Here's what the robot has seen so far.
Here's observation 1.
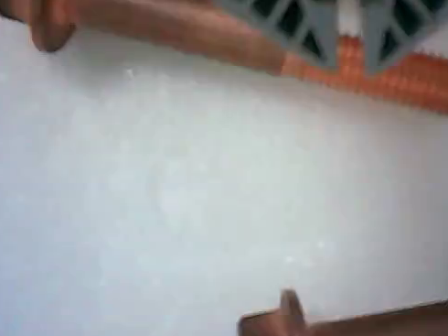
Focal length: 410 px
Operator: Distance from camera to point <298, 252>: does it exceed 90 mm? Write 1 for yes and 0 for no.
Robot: 1
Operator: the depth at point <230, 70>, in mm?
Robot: 145 mm
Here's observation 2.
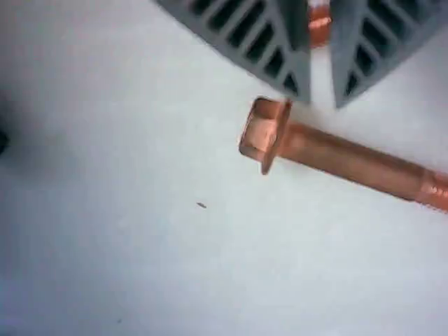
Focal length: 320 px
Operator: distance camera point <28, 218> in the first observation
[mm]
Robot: 160 mm
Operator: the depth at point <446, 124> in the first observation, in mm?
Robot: 151 mm
